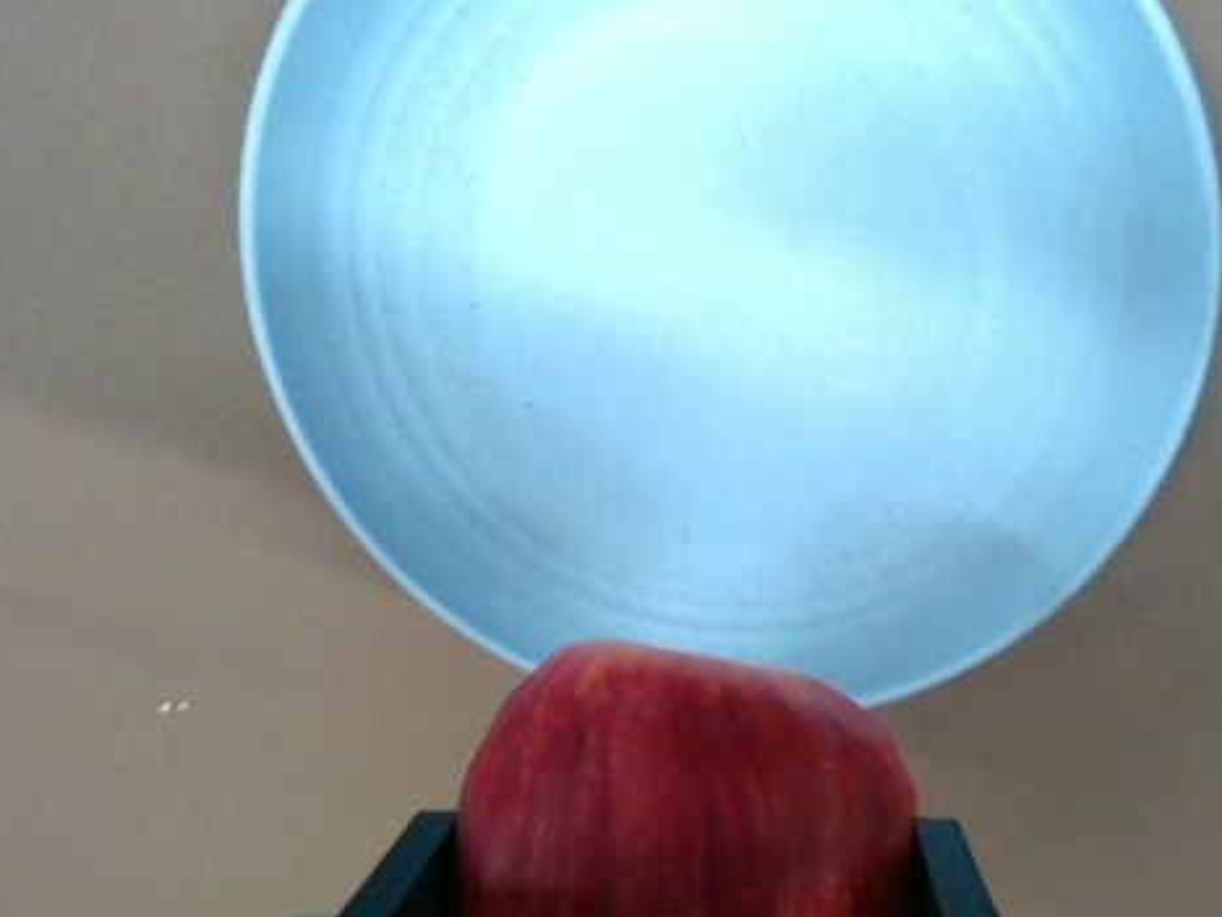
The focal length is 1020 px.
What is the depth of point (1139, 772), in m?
0.283
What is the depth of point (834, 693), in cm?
15.5
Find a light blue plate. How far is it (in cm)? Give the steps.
Position in the image: (732, 241)
Edges: (249, 288), (1218, 288)
Span in pixels = 1218 - 249 = 969 px
Actual span: about 19.7 cm
Depth = focal length * actual span / span in pixels = 1020 * 19.7 / 969 = 20.7 cm
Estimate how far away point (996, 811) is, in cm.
29.4
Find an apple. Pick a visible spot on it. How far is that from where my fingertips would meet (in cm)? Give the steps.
Where the fingertips would meet: at (686, 895), depth: about 16.4 cm
Apple: at (685, 826), depth: about 12.8 cm
Ahead = object depth - fingertip depth = 12.8 - 16.4 = -3.6 cm
Right of the fingertips: about 0.2 cm
Down from the fingertips: about -2.3 cm
Distance = sqrt(ahead^2 + right^2 + down^2) = sqrt((-3.6)^2 + 0.2^2 + (-2.3)^2) = 4.3 cm
